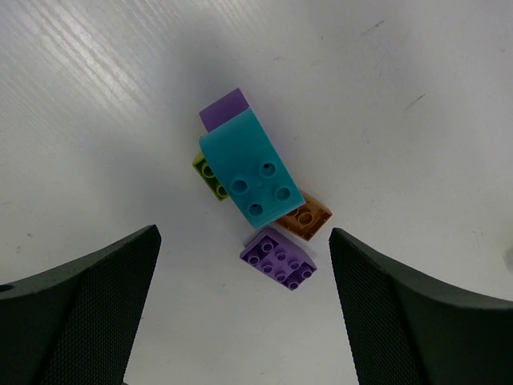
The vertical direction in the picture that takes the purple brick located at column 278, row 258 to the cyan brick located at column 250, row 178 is up.
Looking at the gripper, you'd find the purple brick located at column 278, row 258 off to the right in this shot.
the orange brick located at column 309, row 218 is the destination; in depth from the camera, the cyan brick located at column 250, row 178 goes farther
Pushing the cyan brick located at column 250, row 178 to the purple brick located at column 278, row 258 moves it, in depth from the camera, farther
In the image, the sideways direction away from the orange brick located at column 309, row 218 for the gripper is left.
